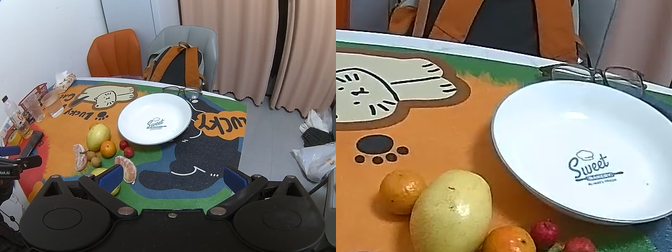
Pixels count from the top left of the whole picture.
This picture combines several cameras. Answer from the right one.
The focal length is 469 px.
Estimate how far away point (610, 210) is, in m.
0.405
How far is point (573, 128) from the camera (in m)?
0.482
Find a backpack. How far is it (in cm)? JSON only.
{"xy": [492, 0], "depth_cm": 80.0}
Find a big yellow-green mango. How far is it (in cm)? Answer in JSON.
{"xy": [451, 218], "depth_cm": 33.5}
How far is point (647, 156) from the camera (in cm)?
45.2
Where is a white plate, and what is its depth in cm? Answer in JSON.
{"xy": [642, 119], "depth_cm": 46.8}
